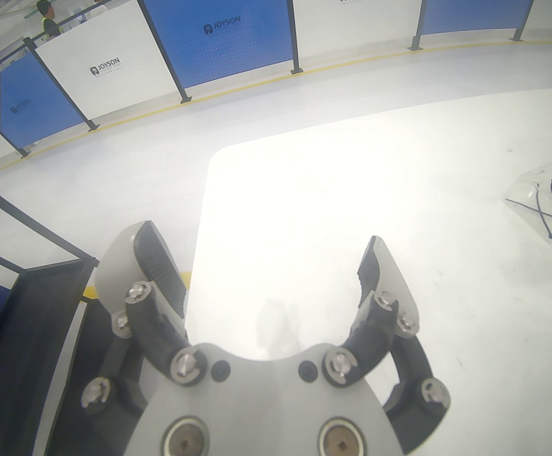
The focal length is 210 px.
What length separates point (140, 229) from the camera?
9.8 centimetres

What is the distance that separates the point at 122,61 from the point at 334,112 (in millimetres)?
2718

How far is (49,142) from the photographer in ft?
10.457

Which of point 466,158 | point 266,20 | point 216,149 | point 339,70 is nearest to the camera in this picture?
point 466,158

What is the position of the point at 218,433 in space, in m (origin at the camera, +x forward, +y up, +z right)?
(0.047, -0.050, -0.012)

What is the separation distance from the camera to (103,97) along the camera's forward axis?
2.751 meters

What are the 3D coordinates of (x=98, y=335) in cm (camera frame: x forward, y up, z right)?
(74.8, -41.3, -65.2)

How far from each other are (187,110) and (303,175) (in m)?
2.928

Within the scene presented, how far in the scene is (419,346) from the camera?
0.074 meters

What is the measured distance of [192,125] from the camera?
2.364m

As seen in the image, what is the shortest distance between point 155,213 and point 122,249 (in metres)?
1.722

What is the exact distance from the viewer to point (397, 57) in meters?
2.294

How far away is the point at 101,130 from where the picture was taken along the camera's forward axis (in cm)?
298.7

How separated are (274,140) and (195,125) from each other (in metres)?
2.301

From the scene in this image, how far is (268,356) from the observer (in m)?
0.212

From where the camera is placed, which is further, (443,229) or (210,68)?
(210,68)

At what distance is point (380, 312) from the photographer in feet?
0.249

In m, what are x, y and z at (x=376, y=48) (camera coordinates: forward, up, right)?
(2.372, 2.192, 1.324)

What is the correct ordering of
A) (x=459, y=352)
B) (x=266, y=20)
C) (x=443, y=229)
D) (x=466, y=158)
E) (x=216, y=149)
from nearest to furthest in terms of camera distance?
(x=459, y=352) → (x=443, y=229) → (x=466, y=158) → (x=216, y=149) → (x=266, y=20)

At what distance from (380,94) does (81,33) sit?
11.361 feet

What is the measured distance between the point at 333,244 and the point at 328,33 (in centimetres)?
306.6

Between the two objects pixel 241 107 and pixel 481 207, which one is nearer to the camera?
pixel 481 207

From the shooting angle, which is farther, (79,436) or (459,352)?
(79,436)
